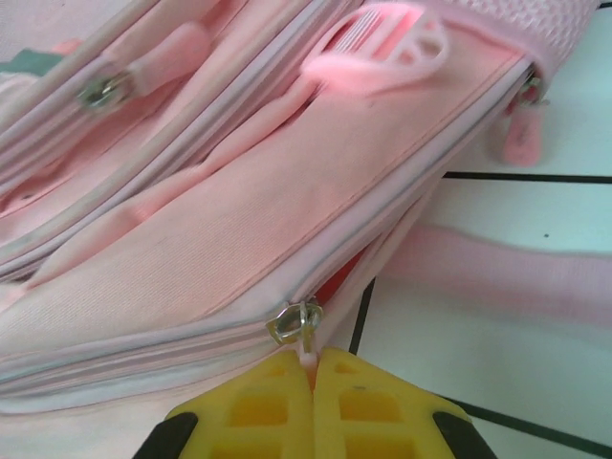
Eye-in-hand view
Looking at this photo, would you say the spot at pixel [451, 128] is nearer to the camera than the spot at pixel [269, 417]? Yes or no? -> No
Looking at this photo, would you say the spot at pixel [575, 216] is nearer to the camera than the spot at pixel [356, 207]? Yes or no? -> No
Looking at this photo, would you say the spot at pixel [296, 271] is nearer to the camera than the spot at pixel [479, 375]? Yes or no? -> Yes
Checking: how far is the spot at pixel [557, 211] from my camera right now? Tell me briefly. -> It's roughly 15.2 cm from the lens.
